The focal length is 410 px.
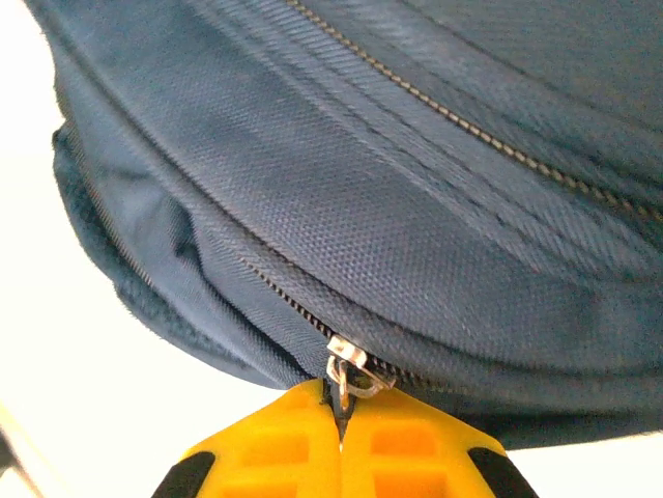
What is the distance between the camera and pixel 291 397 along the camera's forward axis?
3.17 inches

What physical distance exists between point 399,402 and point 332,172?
4.5 cm

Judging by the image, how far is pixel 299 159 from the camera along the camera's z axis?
0.07m

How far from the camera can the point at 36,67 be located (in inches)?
10.47

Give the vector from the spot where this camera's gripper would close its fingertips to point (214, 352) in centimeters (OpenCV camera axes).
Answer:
(-3.8, -0.4, 3.2)

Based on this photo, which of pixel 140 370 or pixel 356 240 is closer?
pixel 356 240

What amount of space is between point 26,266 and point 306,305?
260 millimetres

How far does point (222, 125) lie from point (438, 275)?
0.05 metres

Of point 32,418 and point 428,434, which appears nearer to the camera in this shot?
point 428,434

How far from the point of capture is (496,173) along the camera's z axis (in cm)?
6.5

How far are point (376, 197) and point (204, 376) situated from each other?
0.17 m

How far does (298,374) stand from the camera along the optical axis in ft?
0.32

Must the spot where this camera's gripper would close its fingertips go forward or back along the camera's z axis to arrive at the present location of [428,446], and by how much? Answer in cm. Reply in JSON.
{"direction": "back", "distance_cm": 2.7}

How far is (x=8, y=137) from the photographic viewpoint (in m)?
0.27

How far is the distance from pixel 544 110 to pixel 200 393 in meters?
0.20

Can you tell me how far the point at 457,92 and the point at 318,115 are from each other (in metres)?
0.02

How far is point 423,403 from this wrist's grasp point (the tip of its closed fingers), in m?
0.02

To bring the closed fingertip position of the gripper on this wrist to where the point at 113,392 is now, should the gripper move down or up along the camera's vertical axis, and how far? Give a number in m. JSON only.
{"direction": "down", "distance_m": 0.045}

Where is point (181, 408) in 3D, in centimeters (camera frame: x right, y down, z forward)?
(-8.0, 8.4, 21.2)

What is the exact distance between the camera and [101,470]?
222 mm

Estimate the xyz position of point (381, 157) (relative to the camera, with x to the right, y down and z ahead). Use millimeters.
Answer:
(8, -16, 69)

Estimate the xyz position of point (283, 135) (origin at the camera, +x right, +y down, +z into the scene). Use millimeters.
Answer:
(-9, -20, 73)

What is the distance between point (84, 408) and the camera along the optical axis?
23.0 cm

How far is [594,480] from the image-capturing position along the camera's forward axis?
0.515 ft
